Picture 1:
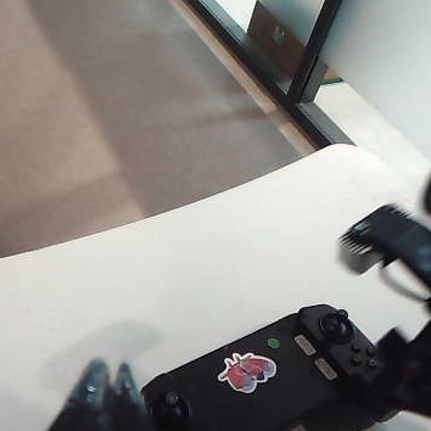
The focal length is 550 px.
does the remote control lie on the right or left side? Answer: right
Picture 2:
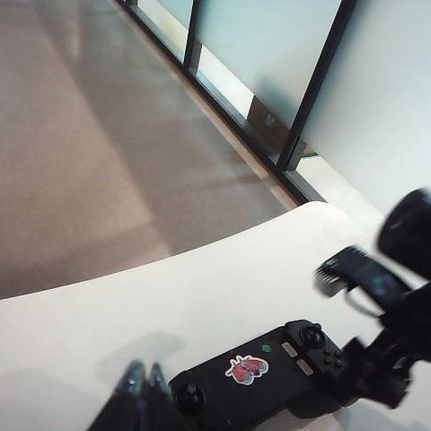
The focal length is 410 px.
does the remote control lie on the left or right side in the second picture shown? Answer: right
